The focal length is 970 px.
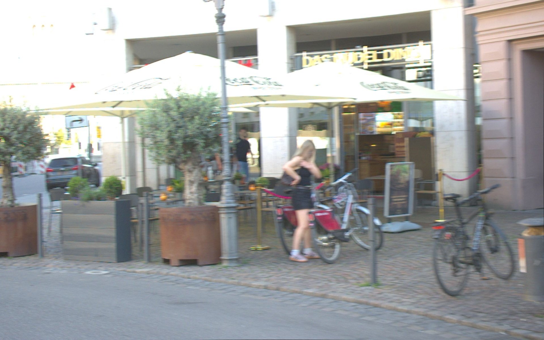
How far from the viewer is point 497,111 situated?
19.3 metres

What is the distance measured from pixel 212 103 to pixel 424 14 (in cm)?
1010

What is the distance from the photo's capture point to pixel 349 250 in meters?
12.8

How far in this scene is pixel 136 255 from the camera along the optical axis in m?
13.5

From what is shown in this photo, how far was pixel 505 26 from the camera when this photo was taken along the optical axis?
1893cm

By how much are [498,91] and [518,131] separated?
2.96ft

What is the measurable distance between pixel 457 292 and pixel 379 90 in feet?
26.7

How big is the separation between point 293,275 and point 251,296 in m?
1.18

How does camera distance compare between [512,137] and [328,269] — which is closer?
[328,269]

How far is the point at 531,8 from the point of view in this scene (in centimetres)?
1832

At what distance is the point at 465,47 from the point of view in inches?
798

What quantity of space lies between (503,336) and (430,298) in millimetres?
1566

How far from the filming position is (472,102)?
66.5ft

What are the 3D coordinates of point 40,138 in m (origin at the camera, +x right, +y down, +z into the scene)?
(-3.50, -0.43, 14.79)

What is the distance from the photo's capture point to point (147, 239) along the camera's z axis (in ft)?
48.1

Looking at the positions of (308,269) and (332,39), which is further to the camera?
(332,39)

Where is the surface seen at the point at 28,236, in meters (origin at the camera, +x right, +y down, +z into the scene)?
(-3.65, 1.04, 14.63)

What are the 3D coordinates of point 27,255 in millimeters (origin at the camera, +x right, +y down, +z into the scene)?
(-3663, 1334, 14672)

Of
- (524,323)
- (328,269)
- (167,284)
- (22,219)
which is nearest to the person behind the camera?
(524,323)

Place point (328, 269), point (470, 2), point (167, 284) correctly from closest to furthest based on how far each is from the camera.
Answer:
point (167, 284), point (328, 269), point (470, 2)

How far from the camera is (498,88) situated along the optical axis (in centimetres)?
1921

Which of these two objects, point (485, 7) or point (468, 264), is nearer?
point (468, 264)

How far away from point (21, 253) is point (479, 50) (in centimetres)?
1066
